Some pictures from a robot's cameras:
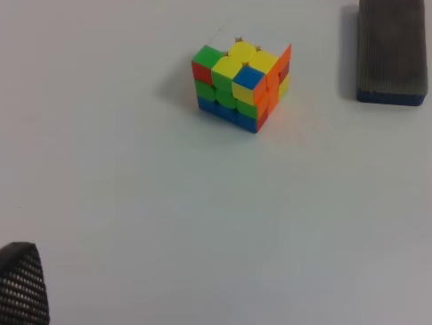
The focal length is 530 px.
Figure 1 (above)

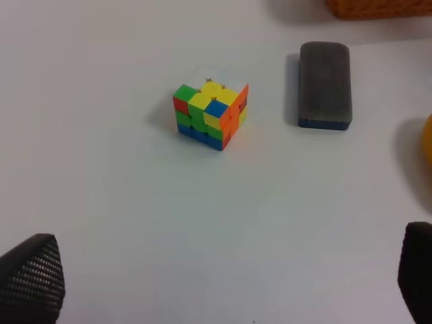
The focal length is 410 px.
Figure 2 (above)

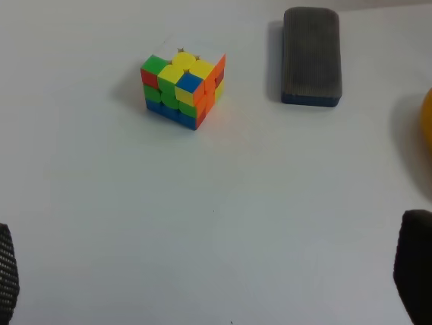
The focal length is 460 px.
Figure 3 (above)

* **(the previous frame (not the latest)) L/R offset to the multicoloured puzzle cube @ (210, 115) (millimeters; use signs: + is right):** -7
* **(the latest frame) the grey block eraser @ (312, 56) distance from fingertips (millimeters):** 303
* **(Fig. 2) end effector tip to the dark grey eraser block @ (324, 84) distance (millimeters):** 233
